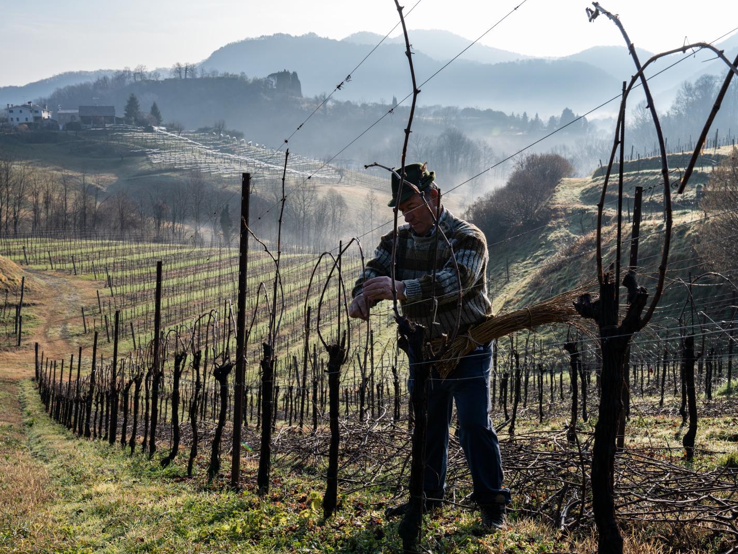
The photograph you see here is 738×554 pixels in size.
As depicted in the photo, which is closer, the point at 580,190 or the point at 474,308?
the point at 474,308

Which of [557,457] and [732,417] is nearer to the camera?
[557,457]

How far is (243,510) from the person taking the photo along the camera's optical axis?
5081mm

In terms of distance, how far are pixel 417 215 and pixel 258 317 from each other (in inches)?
1476

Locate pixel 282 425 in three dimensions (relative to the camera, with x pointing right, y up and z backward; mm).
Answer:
(-2571, -4402, -17502)

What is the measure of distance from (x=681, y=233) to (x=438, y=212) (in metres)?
30.8

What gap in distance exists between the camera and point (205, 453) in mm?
11136

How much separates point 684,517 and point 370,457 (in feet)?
11.1

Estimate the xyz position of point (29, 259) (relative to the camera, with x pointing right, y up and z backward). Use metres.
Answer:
(-32.65, 1.69, -57.34)

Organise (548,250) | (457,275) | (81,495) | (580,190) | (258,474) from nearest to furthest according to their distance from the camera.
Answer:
(457,275), (258,474), (81,495), (548,250), (580,190)

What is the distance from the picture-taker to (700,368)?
54.0ft

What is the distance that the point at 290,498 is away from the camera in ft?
18.0

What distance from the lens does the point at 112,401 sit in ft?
48.9

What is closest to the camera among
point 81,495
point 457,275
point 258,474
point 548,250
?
point 457,275

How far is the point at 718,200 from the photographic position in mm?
26289

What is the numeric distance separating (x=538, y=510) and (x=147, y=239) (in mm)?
81070

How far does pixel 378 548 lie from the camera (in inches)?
148

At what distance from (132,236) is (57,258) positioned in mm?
20685

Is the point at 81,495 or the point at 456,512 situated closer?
the point at 456,512

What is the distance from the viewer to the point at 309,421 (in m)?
20.1

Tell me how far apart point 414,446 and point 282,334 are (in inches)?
1475

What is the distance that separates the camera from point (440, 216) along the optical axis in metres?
4.20

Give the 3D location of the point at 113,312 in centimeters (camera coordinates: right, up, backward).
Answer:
(-1969, -276, -4583)
